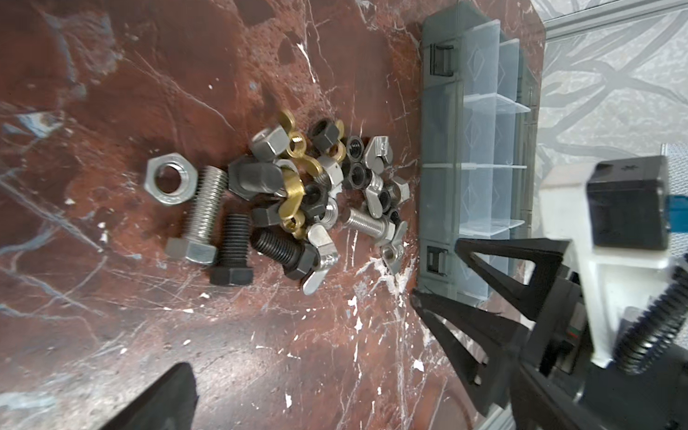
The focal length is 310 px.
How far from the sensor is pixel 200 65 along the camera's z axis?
17.8 centimetres

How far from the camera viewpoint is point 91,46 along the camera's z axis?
0.14 m

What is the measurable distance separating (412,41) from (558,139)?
532 millimetres

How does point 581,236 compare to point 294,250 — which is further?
point 294,250

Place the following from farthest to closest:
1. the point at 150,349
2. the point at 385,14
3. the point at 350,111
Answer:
the point at 385,14
the point at 350,111
the point at 150,349

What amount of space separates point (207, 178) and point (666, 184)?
0.21 m

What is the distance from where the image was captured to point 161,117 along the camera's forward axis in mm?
167

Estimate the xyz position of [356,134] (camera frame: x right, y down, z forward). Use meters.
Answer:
(0.011, -0.066, 0.270)

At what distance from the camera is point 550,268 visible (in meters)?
0.21

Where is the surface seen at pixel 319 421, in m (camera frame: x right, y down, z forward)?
(-0.020, 0.162, 0.268)

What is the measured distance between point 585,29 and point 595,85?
4.51 inches

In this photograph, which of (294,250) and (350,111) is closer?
(294,250)

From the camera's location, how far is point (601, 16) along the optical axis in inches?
23.41

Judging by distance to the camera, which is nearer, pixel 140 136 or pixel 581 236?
pixel 581 236

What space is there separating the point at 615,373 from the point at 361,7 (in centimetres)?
29.2

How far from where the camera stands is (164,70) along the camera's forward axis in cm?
16.6

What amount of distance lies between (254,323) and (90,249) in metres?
0.10

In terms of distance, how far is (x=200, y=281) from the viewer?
190 mm

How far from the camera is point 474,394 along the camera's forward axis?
19.4cm

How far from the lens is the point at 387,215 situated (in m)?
0.29

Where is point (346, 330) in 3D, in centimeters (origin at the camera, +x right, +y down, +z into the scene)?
(0.3, 9.6, 28.2)

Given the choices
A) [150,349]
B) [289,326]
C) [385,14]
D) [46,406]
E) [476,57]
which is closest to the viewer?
[46,406]

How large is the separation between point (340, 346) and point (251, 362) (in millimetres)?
87
